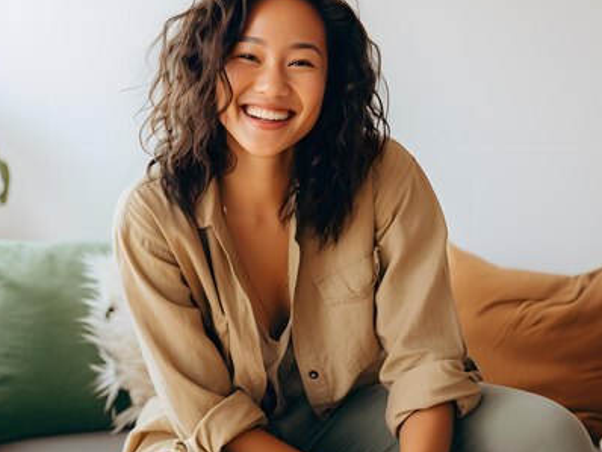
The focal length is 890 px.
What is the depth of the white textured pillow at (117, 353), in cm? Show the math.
Edges: (84, 258), (133, 424)
Physical span: about 32.7 cm
Span in the image = sqrt((133 - 84)^2 + (424 - 258)^2) = 173 px
Distance from the camera = focal length * physical span / span in the image = 890 * 32.7 / 173 = 168.2 cm
